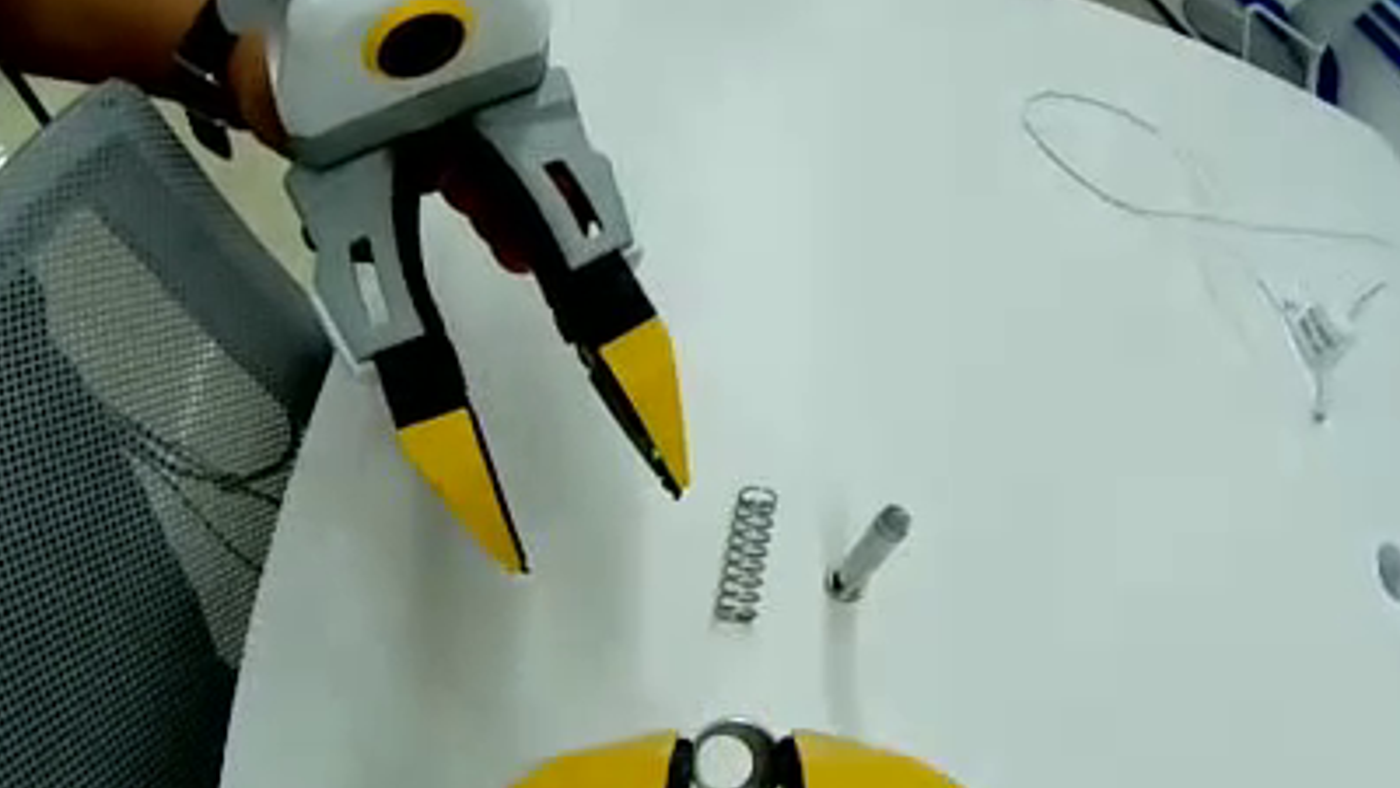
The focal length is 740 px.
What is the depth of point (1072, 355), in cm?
36.6
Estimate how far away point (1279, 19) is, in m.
1.660
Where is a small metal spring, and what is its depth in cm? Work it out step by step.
Pixel: (761, 506)
Edge pixels: (734, 620), (756, 489)
Size in the image = sqrt((756 - 734)**2 + (620 - 489)**2) = 133 px
Real size ~ 5.2 cm
Depth = focal length * real size / size in the image = 740 * 5.2 / 133 = 28.9 cm
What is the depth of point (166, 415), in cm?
23.0
